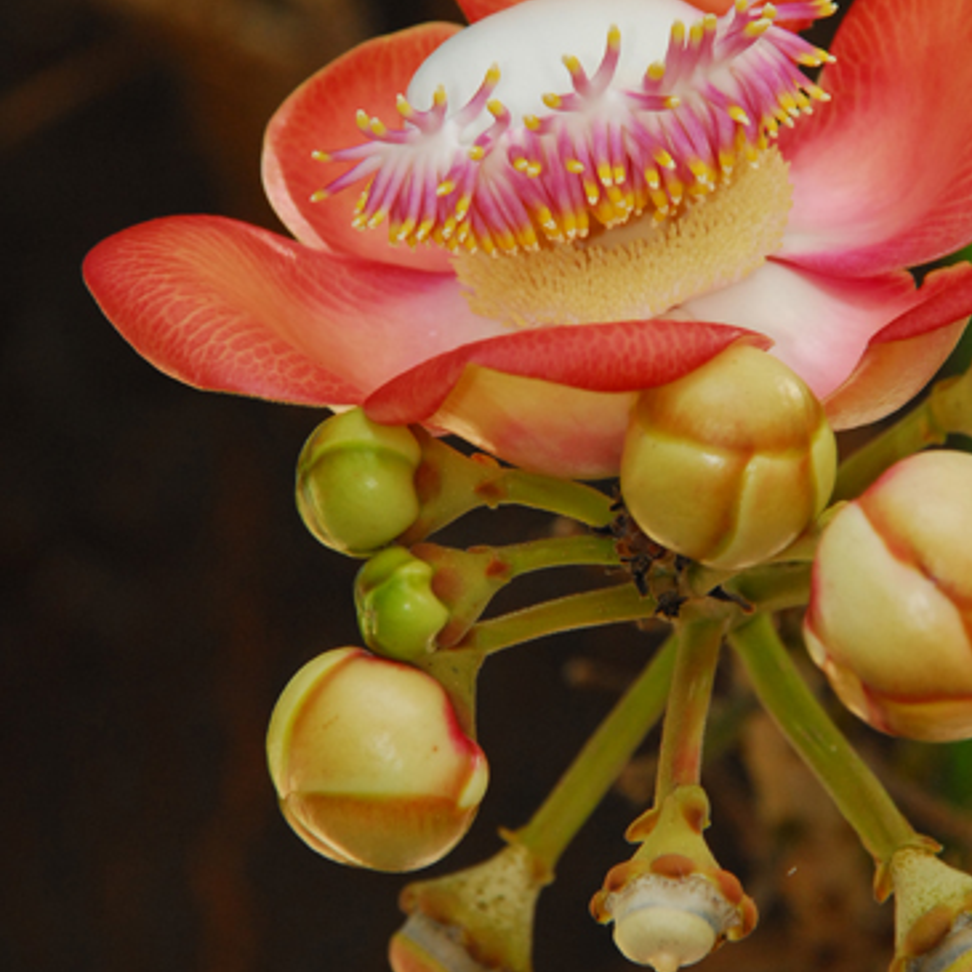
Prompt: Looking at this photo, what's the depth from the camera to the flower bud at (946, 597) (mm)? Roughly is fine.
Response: 199

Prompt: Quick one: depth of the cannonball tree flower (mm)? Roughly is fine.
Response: 227

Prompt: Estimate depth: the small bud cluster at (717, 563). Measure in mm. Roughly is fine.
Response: 213

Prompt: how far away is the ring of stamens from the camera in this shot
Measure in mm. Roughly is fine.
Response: 227

